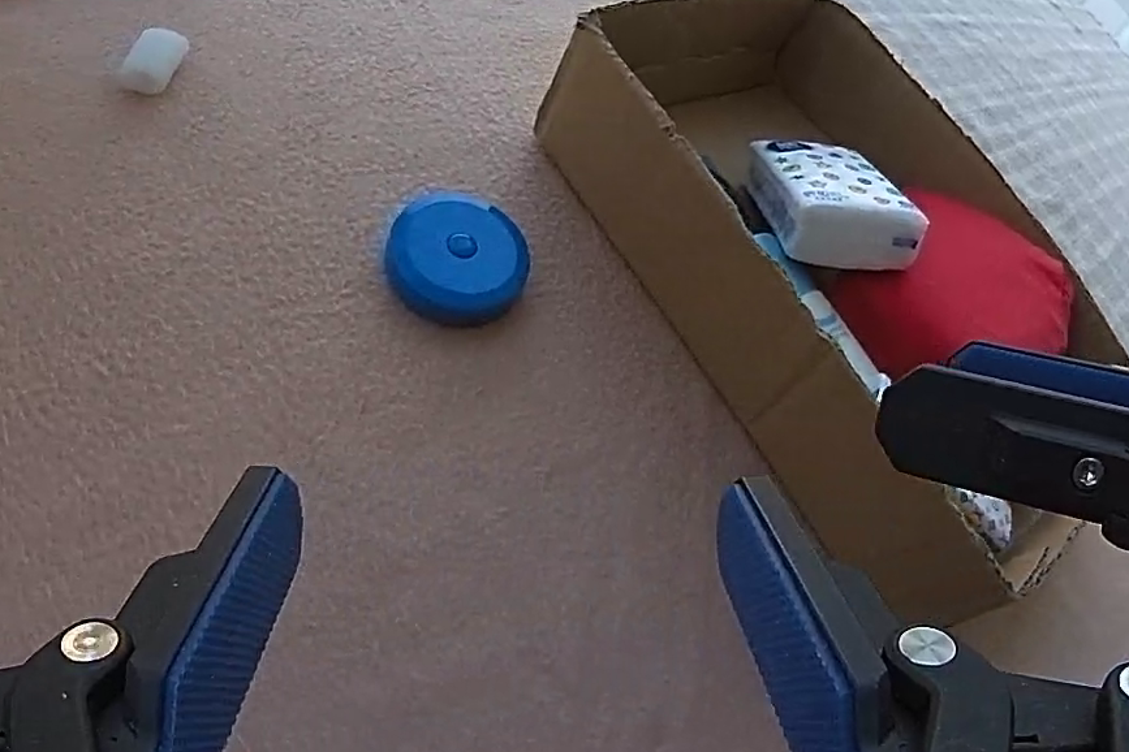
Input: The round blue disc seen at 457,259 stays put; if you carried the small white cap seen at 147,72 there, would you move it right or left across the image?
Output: Right
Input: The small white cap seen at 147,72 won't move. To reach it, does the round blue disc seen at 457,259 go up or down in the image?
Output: Up
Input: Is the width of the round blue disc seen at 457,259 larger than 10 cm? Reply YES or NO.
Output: NO
